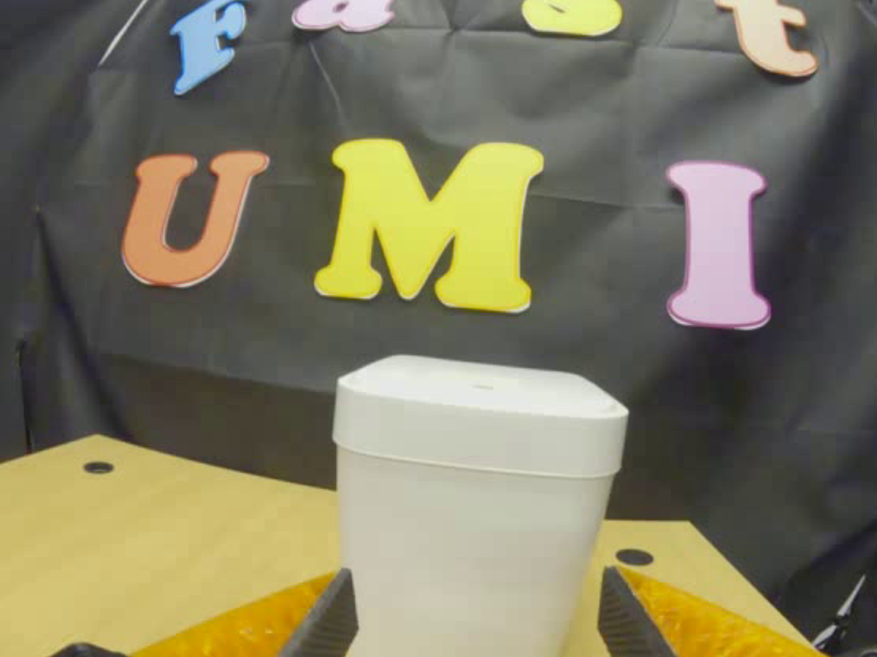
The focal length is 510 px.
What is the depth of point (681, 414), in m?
0.752
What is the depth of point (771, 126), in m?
0.692
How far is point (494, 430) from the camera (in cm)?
31.4
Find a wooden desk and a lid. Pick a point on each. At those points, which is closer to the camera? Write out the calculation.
Wooden desk: at (100, 564), depth ≈ 41.9 cm
Lid: at (481, 413), depth ≈ 31.3 cm
Comparison: 31.3 < 41.9
Closer to the camera: lid
